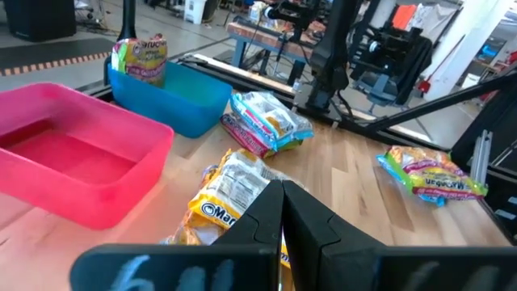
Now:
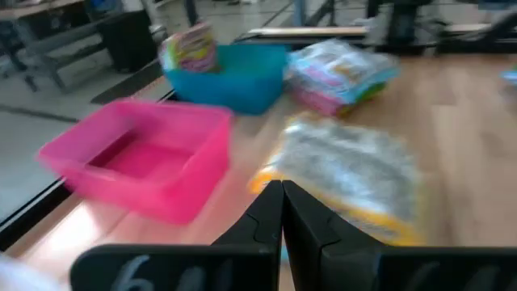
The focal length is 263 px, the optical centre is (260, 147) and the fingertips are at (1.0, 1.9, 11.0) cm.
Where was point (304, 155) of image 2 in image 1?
[240, 186]
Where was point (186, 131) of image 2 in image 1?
[123, 136]
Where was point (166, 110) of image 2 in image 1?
[103, 108]
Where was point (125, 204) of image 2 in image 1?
[43, 199]
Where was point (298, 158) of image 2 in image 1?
[234, 188]
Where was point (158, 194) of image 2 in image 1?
[93, 195]
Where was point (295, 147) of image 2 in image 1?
[233, 178]
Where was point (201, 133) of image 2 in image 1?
[142, 143]
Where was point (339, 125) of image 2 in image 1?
[266, 167]
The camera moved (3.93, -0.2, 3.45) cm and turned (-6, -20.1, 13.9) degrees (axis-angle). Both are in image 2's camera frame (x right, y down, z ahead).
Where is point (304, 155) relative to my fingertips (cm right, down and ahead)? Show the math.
In image 1: (240, 186)
Lens distortion: small
Without the rotation = (240, 186) rotated by (6, 20.1, -13.9) degrees = (340, 151)
Shift in x = 340 - 304 = 36 px
Pixels from centre = 340 - 260 = 80 px
Depth = (focal length * move right - pixels from centre * move ahead) / shift = (263 * 3.93 - 80 * 3.45) / 36 = (1033.59 - 276) / 36 = 757.59 / 36 = 21.0 cm
Right of the camera = (x - centre x) * depth / focal length = (304 - 260) * 21.0 / 263 = 3.5 cm
Down from the camera = (y - centre y) * depth / focal length = (155 - 147) * 21.0 / 263 = 0.6 cm
From the fingertips = (right, down, depth) - fingertips = (3.5, 0.6, 21.0) - (1.0, 1.9, 11.0) = (2.5, -1.3, 10.0) cm
Between the fingers? no
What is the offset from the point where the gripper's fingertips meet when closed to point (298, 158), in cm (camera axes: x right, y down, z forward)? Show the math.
In image 1: (234, 188)
Lens distortion: small
Without the rotation = (234, 188) rotated by (6, 20.1, -13.9) degrees = (334, 155)
Shift in x = 334 - 298 = 36 px
Pixels from centre = 334 - 260 = 74 px
Depth = (focal length * move right - pixels from centre * move ahead) / shift = (263 * 3.93 - 74 * 3.45) / 36 = (1033.59 - 255.3) / 36 = 778.29 / 36 = 21.6 cm
Right of the camera = (x - centre x) * depth / focal length = (298 - 260) * 21.6 / 263 = 3.1 cm
Down from the camera = (y - centre y) * depth / focal length = (158 - 147) * 21.6 / 263 = 0.9 cm
From the fingertips = (right, down, depth) - fingertips = (3.1, 0.9, 21.6) - (1.0, 1.9, 11.0) = (2.1, -1.0, 10.6) cm
Between the fingers? no
